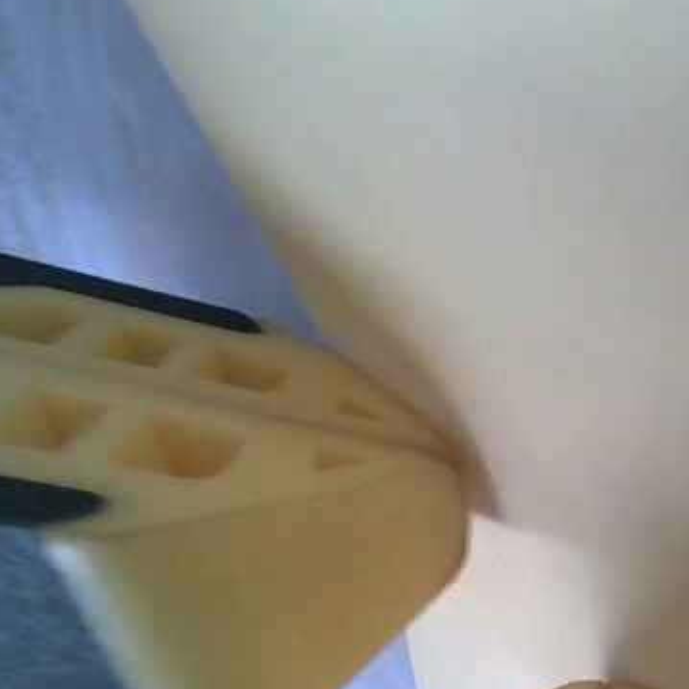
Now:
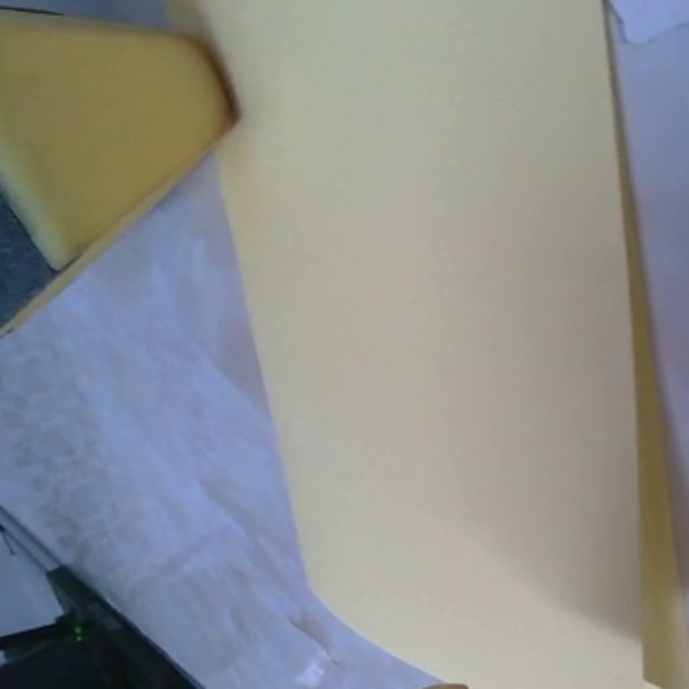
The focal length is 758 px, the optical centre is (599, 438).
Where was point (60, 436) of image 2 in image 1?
hidden
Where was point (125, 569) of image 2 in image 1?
hidden
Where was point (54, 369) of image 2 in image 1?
hidden
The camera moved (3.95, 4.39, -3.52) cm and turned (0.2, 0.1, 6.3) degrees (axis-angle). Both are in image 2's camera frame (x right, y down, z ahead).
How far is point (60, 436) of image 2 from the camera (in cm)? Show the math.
In image 1: hidden, so can't triangulate
Depth ≈ 33.8 cm
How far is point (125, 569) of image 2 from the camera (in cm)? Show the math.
In image 1: hidden, so can't triangulate
Depth ≈ 35.0 cm
